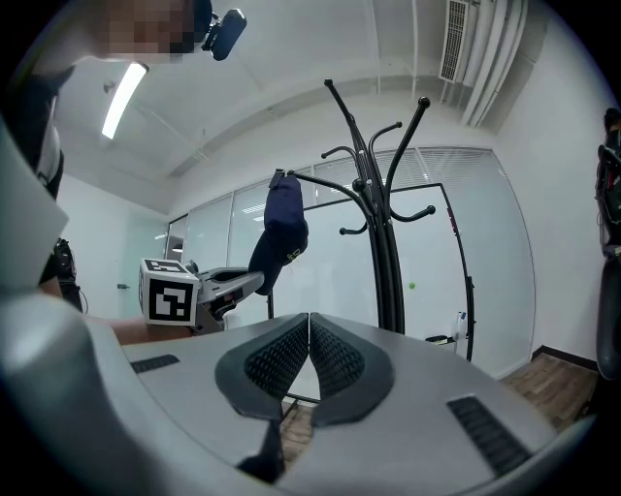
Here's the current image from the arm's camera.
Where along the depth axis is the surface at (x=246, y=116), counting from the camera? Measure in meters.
Roughly 1.689 meters

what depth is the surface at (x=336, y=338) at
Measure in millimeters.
Roughly 76 millimeters

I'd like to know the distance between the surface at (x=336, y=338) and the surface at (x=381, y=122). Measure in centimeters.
Roughly 208.2 centimeters

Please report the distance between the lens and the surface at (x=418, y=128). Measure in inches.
Roughly 45.5 inches

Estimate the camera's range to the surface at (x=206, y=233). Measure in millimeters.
Roughly 1850 millimeters

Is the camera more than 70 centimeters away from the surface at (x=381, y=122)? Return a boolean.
True

